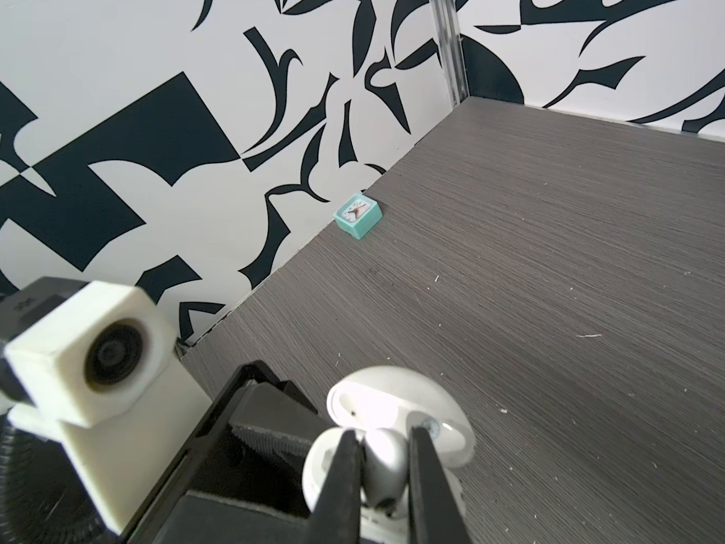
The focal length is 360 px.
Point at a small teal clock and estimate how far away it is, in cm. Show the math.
Pixel: (359, 215)
Opposite edges: (343, 230), (374, 200)
Apparent size = √((374 - 343)² + (230 - 200)²) = 43 px
True size ≈ 6.8 cm
Distance = focal length × true size / apparent size = 360 × 6.8 / 43 = 56.9 cm
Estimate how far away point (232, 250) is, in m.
0.62
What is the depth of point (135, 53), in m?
0.45
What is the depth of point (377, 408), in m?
0.11
